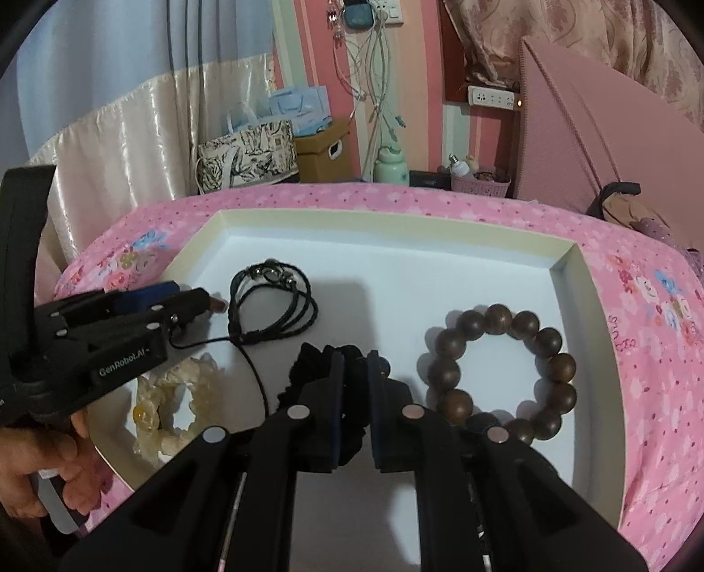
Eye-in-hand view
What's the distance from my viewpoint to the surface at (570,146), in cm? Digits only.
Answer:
52.4
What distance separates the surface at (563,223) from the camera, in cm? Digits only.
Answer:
22.3
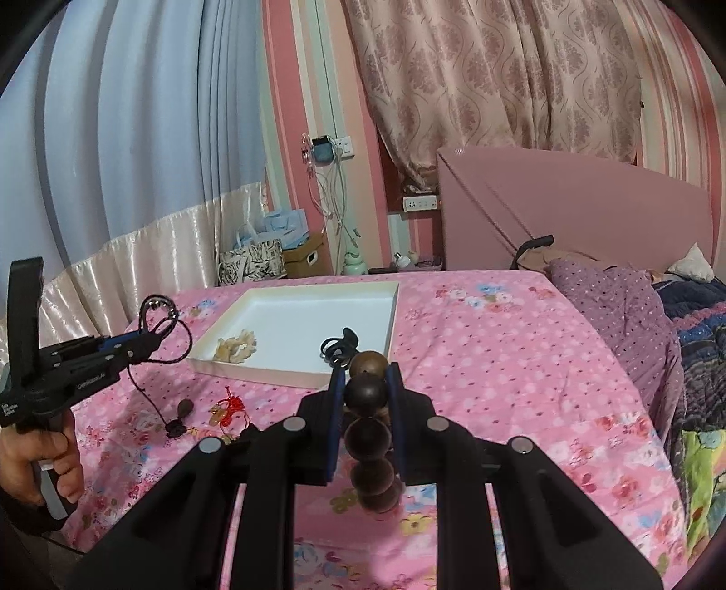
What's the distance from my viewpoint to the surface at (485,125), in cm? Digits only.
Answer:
90.2
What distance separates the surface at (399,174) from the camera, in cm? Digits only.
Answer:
108.1
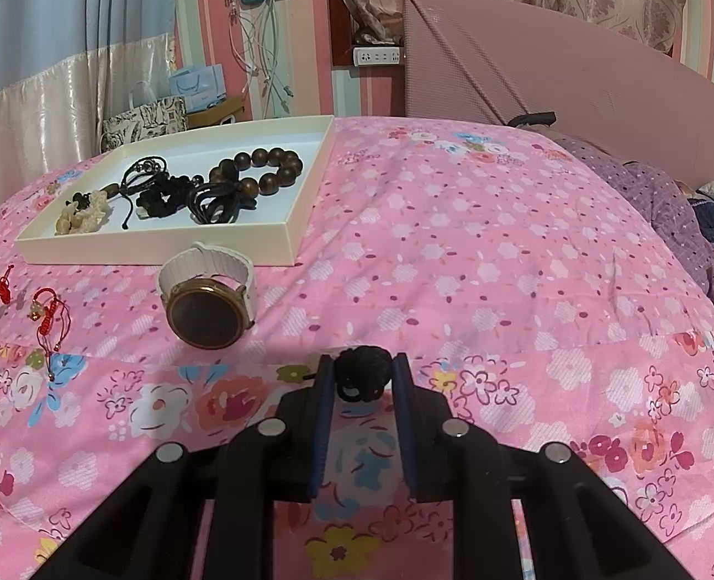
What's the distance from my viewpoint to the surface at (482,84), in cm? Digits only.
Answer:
81.3
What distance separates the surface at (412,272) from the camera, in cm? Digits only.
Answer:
20.7
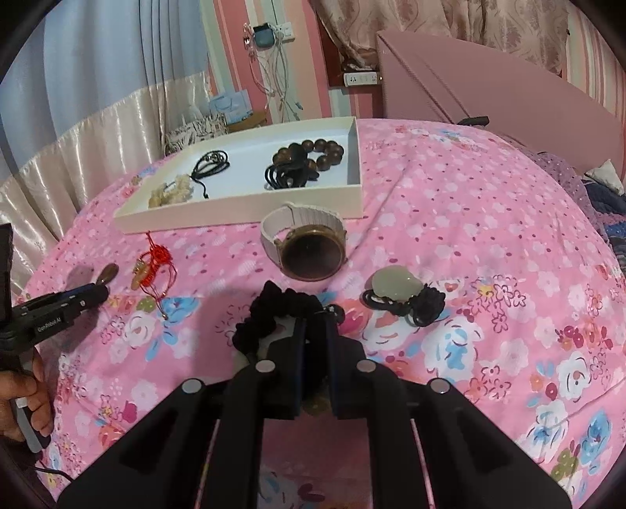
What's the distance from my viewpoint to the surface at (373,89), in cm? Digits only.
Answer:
85.5
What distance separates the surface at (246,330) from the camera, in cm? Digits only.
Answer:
12.9
